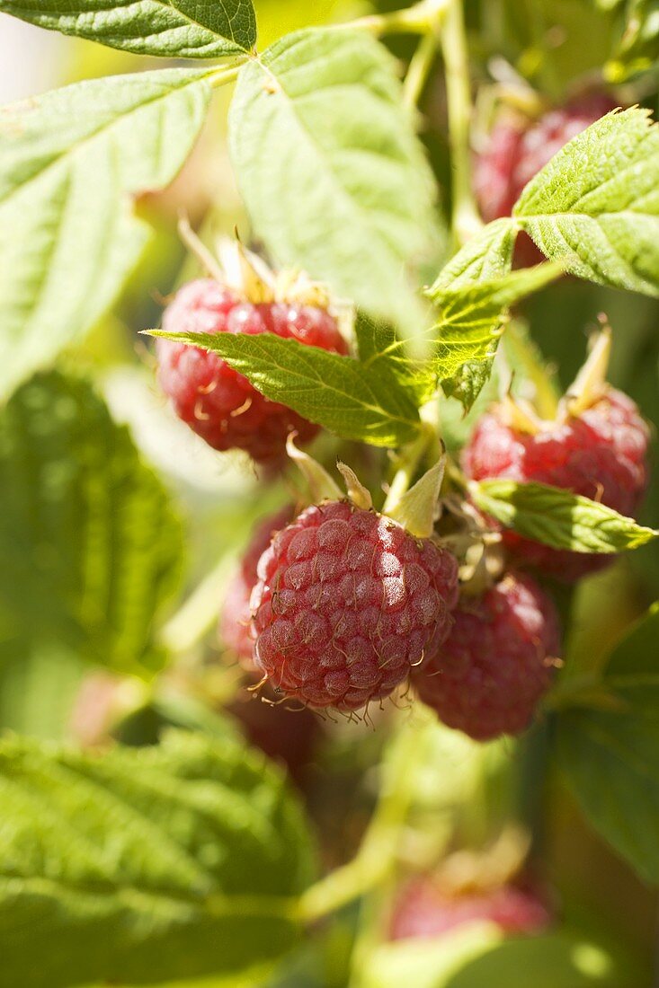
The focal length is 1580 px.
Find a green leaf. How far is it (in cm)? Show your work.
Pixel: (333, 168)
Edge pixels: (289, 35), (407, 328)
Apparent size = sqrt((407 - 289)**2 + (328 - 35)**2) = 316 px
Physical size ~ 2.6 cm
Distance = focal length * physical size / apparent size = 1580 * 2.6 / 316 = 13.0 cm
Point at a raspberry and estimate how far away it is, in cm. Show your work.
Pixel: (348, 605)
Edge pixels: (267, 674), (430, 541)
Apparent size = sqrt((430 - 267)**2 + (674 - 541)**2) = 210 px
Physical size ~ 1.7 cm
Distance = focal length * physical size / apparent size = 1580 * 1.7 / 210 = 12.8 cm
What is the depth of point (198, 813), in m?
0.183
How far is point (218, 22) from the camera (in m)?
0.135
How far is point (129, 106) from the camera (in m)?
0.138
